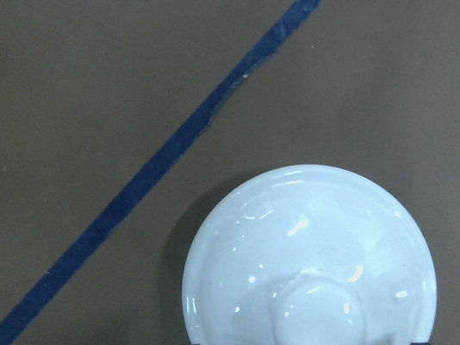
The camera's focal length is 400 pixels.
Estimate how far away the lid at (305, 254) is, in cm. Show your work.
Physical size ~ 10.4 cm
Endpoints: (188, 254), (430, 254)
Size in pixels = 430 - 188 = 242 px
Depth = focal length * physical size / size in pixels = 400 * 10.4 / 242 = 17.2 cm
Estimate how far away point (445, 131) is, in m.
0.185
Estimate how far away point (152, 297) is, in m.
0.180
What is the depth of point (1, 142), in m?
0.184
